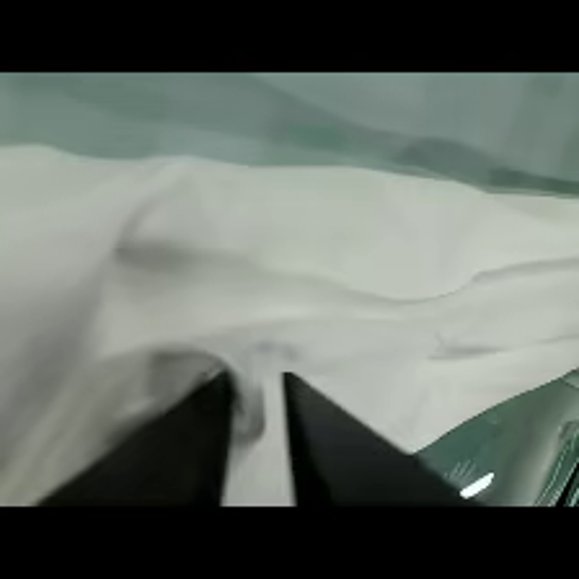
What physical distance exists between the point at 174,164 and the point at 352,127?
78 mm

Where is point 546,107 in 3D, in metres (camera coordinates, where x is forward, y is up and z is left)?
(0.320, 0.099, -0.143)

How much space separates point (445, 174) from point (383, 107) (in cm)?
6.6

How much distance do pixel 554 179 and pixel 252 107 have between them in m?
0.25

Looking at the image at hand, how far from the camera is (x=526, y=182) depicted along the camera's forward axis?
344mm

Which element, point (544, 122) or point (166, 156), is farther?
point (544, 122)

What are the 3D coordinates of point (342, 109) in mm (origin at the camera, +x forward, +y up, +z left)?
(218, 67, -25)

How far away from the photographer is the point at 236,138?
0.19 metres

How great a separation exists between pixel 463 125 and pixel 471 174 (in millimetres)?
32

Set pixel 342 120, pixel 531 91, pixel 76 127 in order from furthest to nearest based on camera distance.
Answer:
pixel 531 91 → pixel 342 120 → pixel 76 127

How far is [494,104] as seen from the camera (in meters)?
0.28

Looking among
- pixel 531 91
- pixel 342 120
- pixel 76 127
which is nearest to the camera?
pixel 76 127

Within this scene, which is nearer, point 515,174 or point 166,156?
point 166,156

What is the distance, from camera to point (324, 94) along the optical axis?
0.685 feet

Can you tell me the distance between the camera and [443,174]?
28.2 cm

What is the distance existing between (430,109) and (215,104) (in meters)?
0.11

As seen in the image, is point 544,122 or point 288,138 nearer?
point 288,138

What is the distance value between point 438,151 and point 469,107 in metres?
0.02

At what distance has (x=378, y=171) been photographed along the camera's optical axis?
0.808 feet

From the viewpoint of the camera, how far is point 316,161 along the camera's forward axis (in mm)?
220

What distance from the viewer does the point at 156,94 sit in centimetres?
16.6

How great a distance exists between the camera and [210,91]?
177mm

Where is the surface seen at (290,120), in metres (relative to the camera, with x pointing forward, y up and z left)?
(0.203, 0.059, -0.007)
